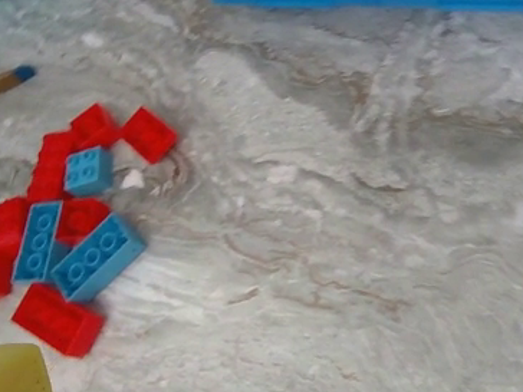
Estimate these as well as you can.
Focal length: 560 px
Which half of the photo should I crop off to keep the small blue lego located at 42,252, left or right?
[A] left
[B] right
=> B
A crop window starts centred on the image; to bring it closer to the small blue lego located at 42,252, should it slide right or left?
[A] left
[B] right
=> A
